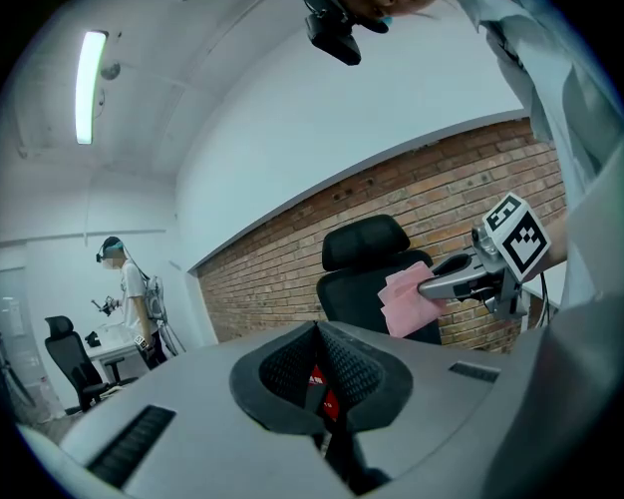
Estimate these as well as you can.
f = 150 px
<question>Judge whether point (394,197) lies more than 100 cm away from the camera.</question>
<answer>No.</answer>
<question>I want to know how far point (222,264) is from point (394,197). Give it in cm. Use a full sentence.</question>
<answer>As the crow flies, point (222,264) to point (394,197) is 172.6 cm.</answer>
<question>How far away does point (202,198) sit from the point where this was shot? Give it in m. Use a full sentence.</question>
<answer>The distance between the lens and point (202,198) is 1.479 m.</answer>
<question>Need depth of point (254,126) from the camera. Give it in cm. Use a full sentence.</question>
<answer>Measured from the camera, point (254,126) is 95.2 cm away.</answer>
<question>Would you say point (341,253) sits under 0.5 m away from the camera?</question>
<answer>No.</answer>
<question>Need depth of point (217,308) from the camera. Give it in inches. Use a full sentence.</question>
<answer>Point (217,308) has a depth from the camera of 69.9 in.</answer>
